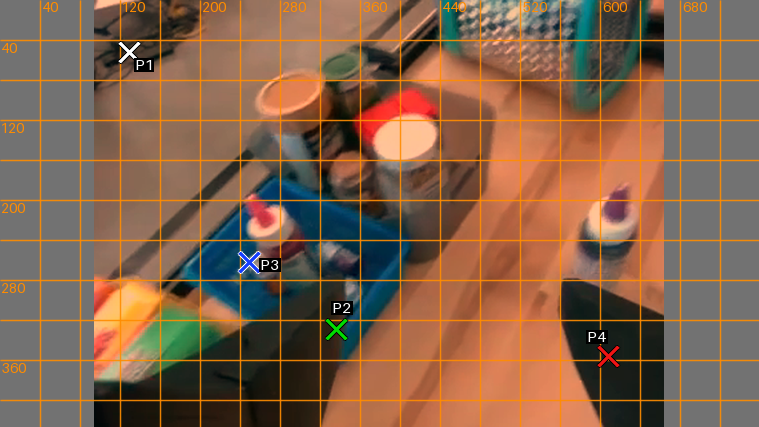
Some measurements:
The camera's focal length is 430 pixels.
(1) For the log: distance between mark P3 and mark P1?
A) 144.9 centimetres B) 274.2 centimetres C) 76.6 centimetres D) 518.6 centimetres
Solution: B
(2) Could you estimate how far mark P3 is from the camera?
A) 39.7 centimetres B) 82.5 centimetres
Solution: A
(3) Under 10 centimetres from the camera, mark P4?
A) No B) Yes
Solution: B
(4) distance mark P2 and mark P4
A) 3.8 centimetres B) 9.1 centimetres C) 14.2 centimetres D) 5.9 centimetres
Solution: D
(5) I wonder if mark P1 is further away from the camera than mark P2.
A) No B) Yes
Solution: B
